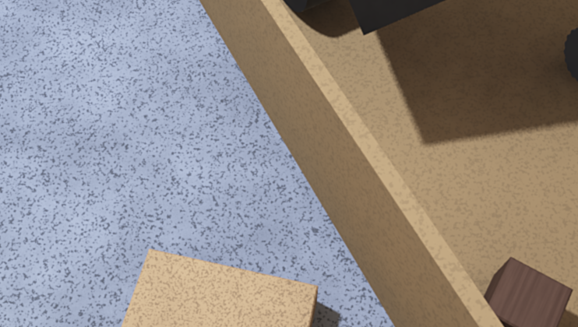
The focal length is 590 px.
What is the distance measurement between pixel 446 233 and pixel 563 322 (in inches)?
3.22

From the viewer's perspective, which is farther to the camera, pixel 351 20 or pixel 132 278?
pixel 351 20

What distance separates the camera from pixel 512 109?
1.358 feet

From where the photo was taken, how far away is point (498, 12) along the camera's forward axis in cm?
45.5

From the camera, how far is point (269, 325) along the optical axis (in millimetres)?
318

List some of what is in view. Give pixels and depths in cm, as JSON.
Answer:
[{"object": "block", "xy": [527, 303], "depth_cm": 31.6}]

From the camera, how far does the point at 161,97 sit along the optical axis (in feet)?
1.405

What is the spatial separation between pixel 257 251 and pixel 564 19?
0.292 m

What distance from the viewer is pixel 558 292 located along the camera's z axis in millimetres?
318

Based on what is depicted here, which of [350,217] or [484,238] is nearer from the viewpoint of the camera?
[350,217]

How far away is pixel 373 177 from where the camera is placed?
0.269m

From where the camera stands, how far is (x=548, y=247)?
1.202ft

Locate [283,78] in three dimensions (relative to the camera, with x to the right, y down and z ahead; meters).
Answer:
(-0.003, -0.048, 0.336)

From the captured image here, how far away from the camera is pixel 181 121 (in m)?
0.418

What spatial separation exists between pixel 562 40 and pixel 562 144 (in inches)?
3.58

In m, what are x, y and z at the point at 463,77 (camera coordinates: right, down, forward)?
(0.125, -0.062, 0.427)

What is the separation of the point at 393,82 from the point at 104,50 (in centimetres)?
21.8

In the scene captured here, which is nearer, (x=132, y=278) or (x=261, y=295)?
(x=261, y=295)
